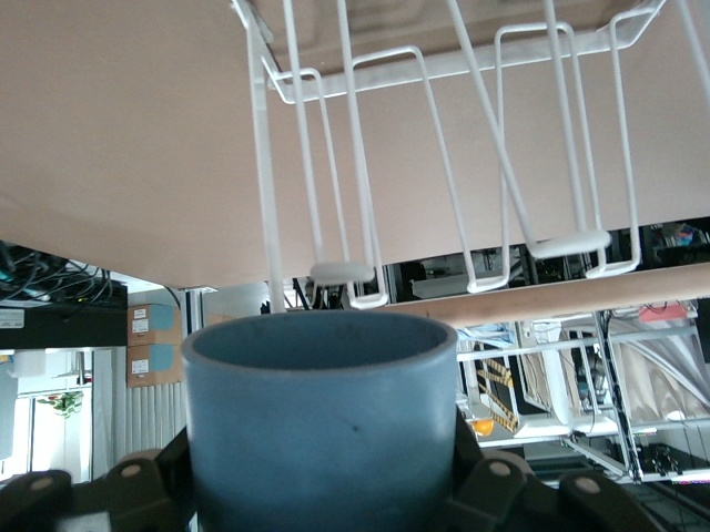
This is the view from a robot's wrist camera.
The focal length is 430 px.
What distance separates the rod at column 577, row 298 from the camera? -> 17.8 cm
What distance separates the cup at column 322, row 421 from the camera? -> 8.7 cm
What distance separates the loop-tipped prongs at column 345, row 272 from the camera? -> 30.4 cm
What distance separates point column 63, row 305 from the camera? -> 71.0 cm
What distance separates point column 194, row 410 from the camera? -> 10.0 cm
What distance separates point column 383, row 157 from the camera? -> 41.4 cm
